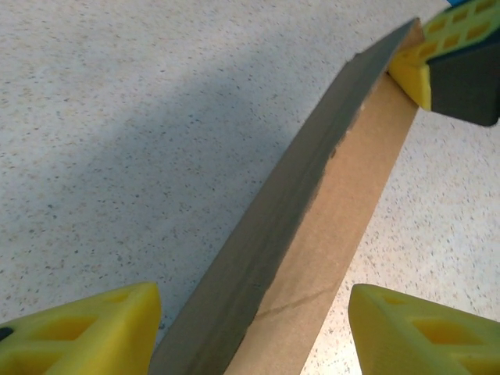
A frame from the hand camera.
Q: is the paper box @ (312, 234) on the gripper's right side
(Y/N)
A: Y
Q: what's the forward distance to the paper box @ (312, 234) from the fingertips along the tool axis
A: The paper box @ (312, 234) is 55 millimetres ahead.
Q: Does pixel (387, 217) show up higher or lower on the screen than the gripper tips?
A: Pixel (387, 217) is higher in the photo.
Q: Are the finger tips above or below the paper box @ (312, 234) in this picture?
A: The finger tips appear below the paper box @ (312, 234) in the picture.
